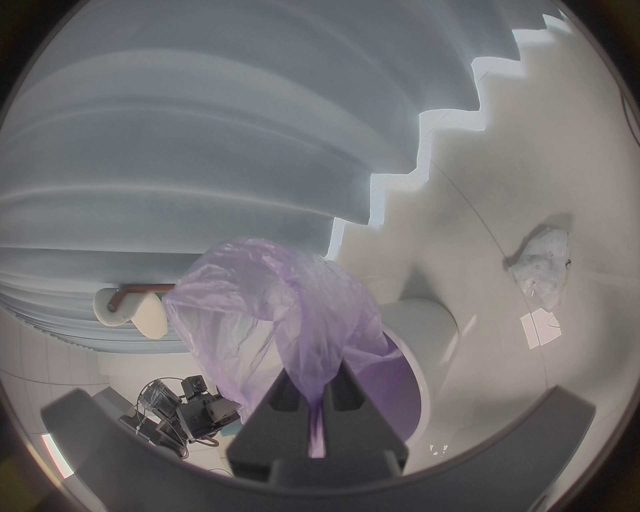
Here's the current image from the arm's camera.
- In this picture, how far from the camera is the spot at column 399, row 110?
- approx. 25.0 centimeters
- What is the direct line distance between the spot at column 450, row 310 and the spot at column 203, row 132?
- approx. 55.9 centimeters
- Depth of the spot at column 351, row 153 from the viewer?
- approx. 31.3 centimeters
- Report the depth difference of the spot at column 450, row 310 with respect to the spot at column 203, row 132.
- approx. 9.1 centimeters
